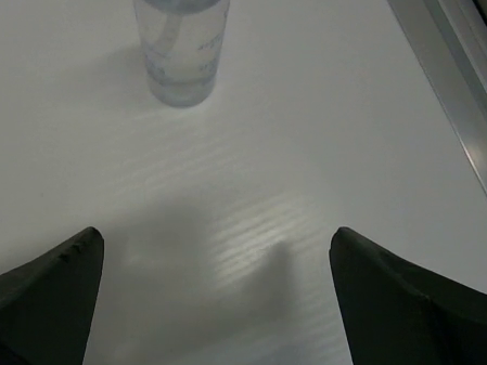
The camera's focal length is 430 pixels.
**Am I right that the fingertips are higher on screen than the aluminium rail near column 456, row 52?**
no

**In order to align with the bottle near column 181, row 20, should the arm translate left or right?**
left

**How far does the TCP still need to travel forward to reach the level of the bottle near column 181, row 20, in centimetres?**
approx. 4.3 centimetres

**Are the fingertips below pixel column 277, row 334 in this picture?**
no

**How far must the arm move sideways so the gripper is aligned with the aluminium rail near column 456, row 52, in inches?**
right 4.9 inches

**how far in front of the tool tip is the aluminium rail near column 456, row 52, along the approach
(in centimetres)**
approx. 11.0 centimetres

